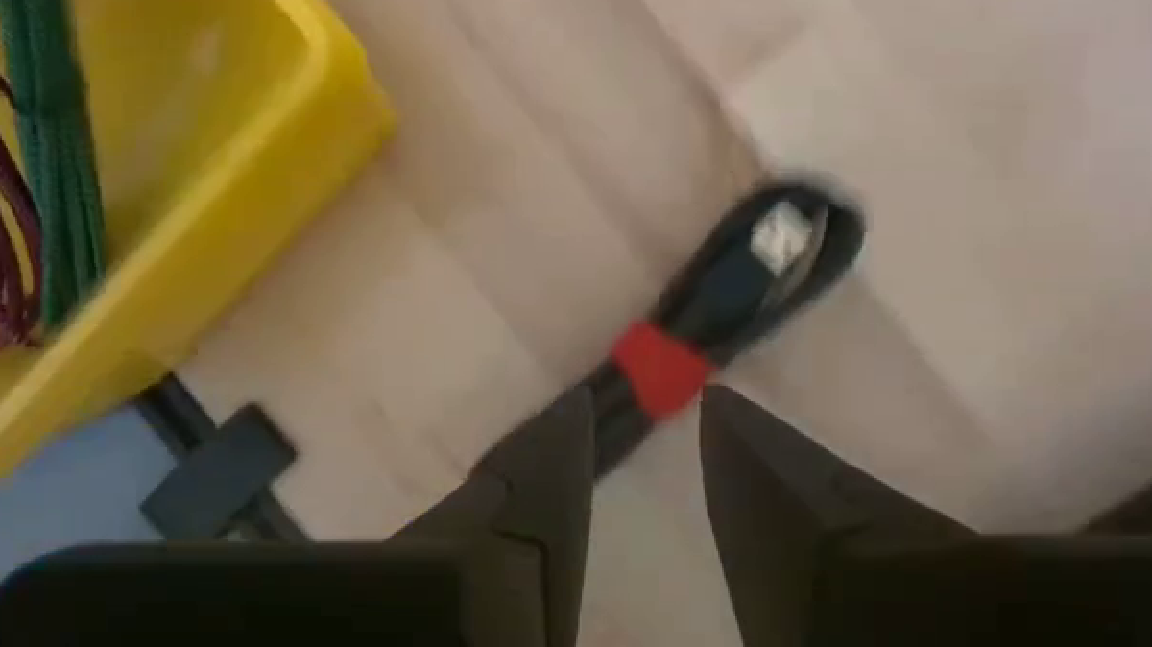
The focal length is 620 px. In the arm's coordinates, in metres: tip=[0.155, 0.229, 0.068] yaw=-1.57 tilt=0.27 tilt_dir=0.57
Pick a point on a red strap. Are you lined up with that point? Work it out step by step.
Red strap: pixel (663, 367)
Going straight down, the gripper lands at: (663, 345)
Gap right in the image ≈ 0.000 m
Gap up in the image ≈ -0.006 m
Image right, in the arm's axes = (cos(yaw), sin(yaw)) = (cos(-1.57), sin(-1.57)) = (0.001, -1.000)
Image up, in the arm's axes = (-sin(yaw), cos(yaw)) = (1.000, 0.001)
Move = gap right × image right + gap up × image up = 0.000 × (0.001, -1.000) + (-0.006) × (1.000, 0.001) = (-0.006, 0.000) m
Target = tip + move = (0.155, 0.229) + (-0.006, 0.000) = (0.149, 0.229) m
Distance to move = √((-0.006)² + 0.000²) = 0.006 m
Lined up (within 0.02 m)? 0.006 < 0.02, so yes
